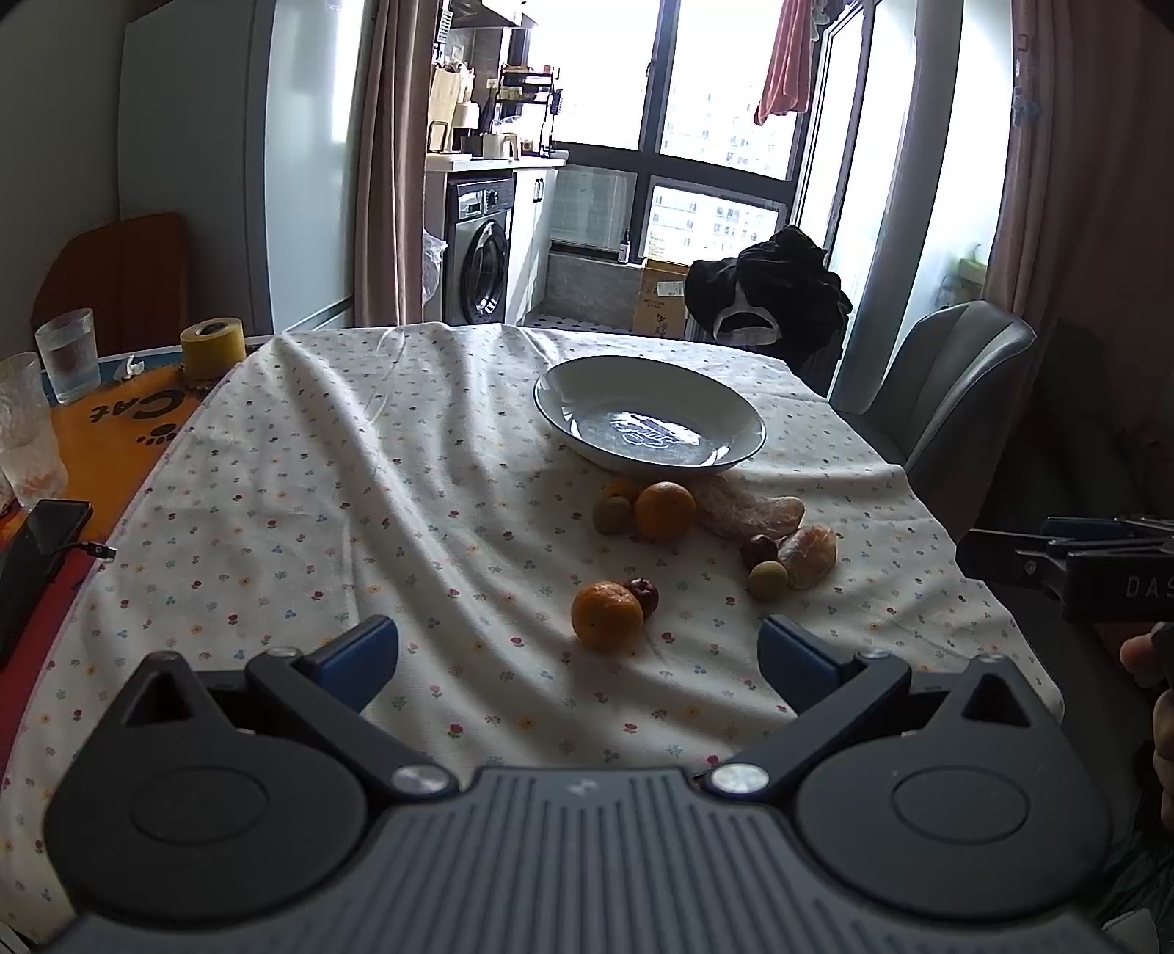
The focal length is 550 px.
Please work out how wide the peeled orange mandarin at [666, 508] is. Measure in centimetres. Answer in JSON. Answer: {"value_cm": 4.3}
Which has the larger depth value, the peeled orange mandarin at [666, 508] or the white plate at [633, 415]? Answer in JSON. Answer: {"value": "white plate"}
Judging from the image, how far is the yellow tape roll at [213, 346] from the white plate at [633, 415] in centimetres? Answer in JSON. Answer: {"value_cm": 47.2}
